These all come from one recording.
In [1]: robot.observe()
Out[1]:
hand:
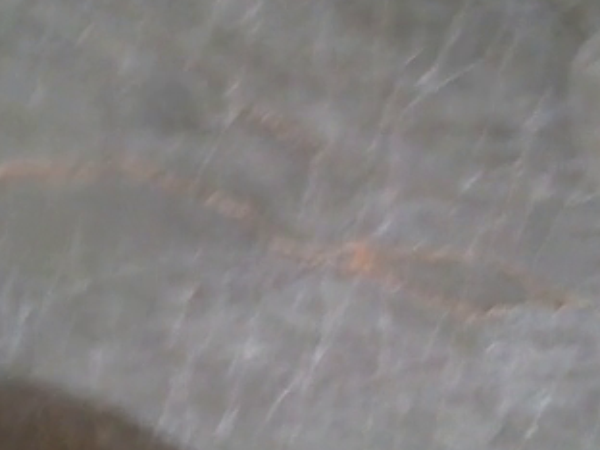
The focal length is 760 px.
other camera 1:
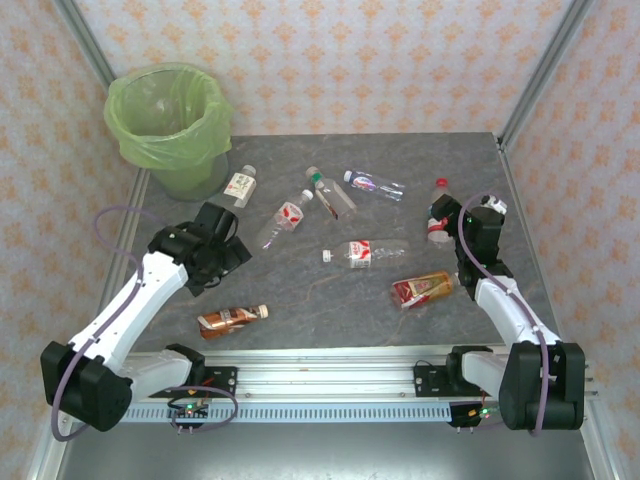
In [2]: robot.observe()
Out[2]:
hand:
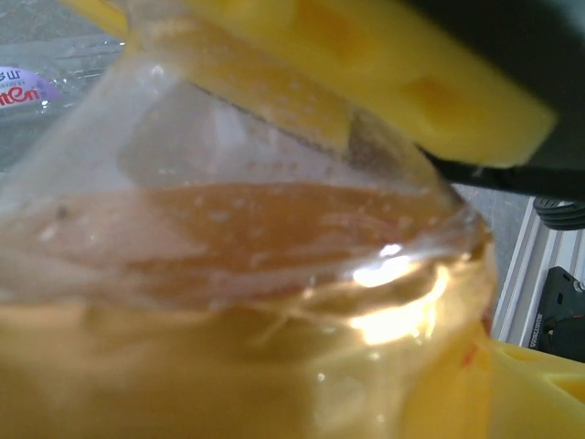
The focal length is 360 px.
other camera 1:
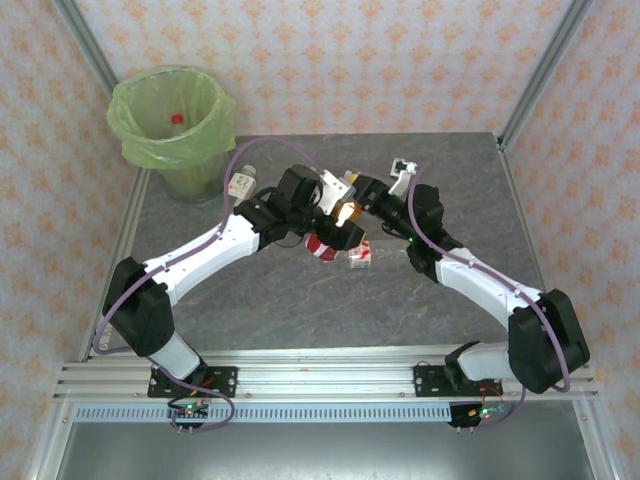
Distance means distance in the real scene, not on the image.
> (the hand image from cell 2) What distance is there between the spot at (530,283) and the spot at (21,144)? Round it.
approx. 51 cm
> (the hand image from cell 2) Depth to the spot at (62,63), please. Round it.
approx. 28 cm
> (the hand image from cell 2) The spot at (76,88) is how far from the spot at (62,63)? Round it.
approx. 2 cm
